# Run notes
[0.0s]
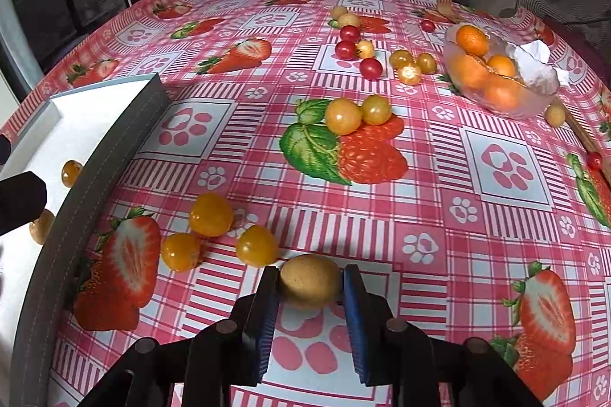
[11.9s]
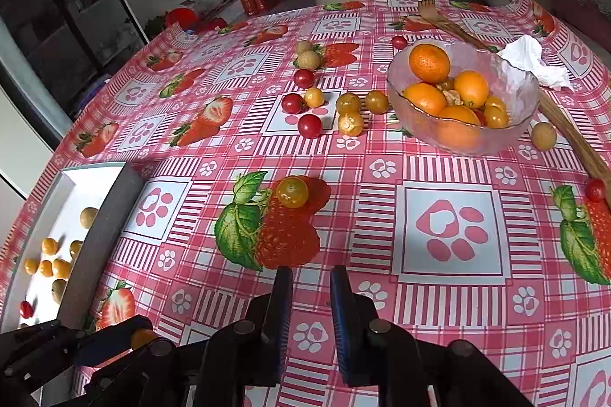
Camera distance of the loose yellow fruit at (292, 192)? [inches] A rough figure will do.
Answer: 7 in.
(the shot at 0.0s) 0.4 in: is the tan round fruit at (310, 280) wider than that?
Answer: Yes.
